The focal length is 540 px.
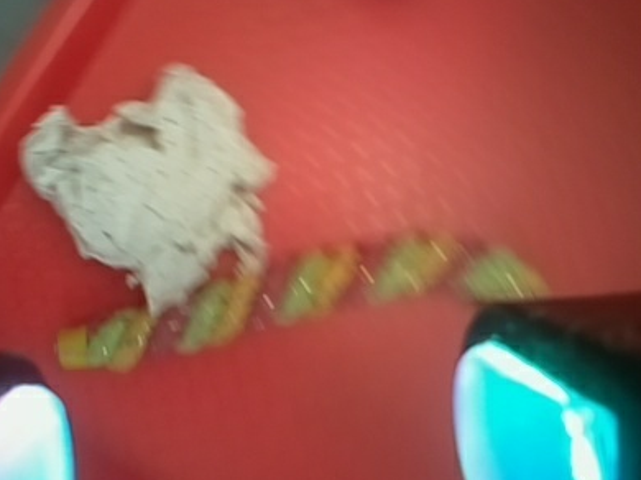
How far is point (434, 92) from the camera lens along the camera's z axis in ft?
0.610

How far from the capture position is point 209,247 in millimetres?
150

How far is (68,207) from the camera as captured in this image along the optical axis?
0.135m

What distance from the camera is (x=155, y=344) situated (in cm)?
15.9

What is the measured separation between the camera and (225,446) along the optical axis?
0.179 meters

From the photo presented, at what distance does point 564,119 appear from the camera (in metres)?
0.193

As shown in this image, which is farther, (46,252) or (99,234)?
(46,252)

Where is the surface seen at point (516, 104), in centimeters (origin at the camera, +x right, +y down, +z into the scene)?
(6.9, -4.7, 19.0)

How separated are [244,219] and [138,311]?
0.044 metres

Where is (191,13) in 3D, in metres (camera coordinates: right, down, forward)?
(-0.043, -0.075, 0.173)

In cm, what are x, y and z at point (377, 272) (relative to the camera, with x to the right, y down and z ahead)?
(1.9, 1.1, 18.3)

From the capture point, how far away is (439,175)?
187mm

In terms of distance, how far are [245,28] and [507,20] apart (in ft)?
0.302

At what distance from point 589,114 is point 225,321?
0.145m

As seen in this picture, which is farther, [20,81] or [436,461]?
[436,461]

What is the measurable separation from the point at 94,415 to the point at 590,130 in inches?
7.68

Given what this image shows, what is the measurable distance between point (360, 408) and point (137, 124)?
116 millimetres

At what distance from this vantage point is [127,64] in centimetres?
17.0

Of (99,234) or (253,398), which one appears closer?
(99,234)

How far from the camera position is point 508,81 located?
0.190m

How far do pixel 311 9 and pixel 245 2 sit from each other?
0.022 m
